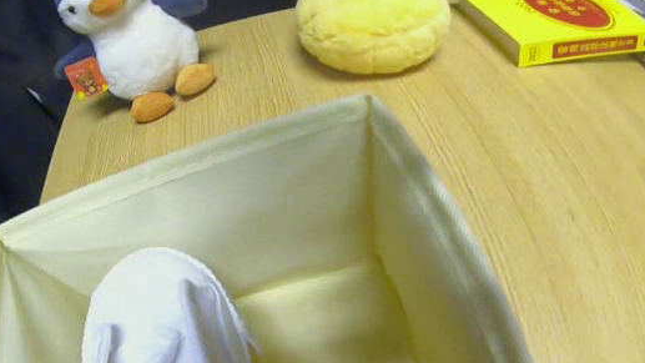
| viewer distance to the white shoe near (165, 356) | 112mm. |
| the toy penguin near (130, 38) depth (from camera) | 370mm. |
| distance from camera to the desk near (577, 200) | 316mm. |
| estimated depth of the round yellow cushion near (372, 18) | 354mm. |
| the spot at (412, 48) depth (from camera) | 380mm. |
| the spot at (320, 188) distance from viewpoint | 215mm. |
| shallower of the spot at (16, 339) and the spot at (182, 337) | The spot at (182, 337). |
